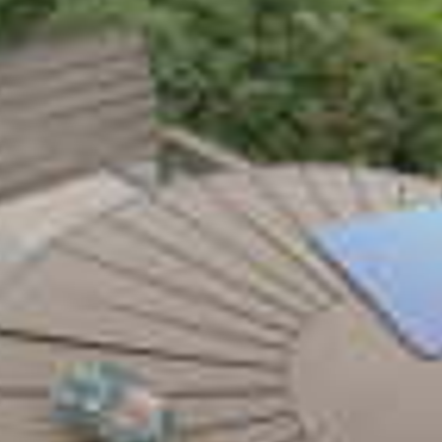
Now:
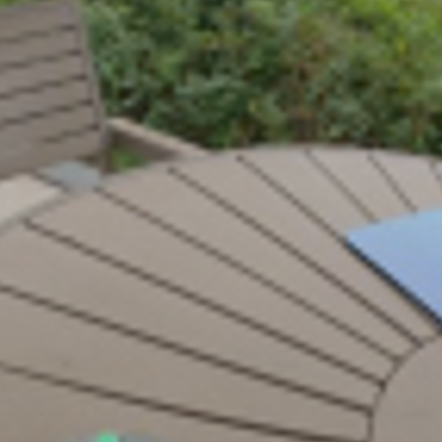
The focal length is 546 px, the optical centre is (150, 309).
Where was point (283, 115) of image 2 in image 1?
[326, 118]
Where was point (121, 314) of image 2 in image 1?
[161, 276]
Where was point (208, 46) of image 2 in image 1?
[260, 52]
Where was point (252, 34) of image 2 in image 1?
[300, 41]
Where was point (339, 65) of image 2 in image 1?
[376, 74]
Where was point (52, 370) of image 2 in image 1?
[121, 305]
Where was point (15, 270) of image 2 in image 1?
[98, 249]
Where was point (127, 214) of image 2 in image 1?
[170, 216]
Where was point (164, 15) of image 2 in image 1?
[221, 21]
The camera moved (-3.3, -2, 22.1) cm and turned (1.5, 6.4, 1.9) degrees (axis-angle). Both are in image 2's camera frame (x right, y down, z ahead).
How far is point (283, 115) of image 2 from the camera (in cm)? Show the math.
In image 1: (326, 118)
Lens distortion: too large to triangulate
Depth: about 177.7 cm
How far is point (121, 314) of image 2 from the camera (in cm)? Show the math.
In image 1: (161, 276)
Lens distortion: small
Corrected for the turn = (161, 276) rotated by (-1.5, -6.4, -1.9) degrees = (99, 291)
Disparity in y = 291 - 314 = -23 px
Pixels from centre = 291 - 309 = -18 px
Depth = (focal length * move down - pixels from centre * move ahead) / disparity = (546 * (-2) - (-18) * 22.1) / (-23) = (-1092 - (-397.8)) / (-23) = -694.2 / (-23) = 30.2 cm
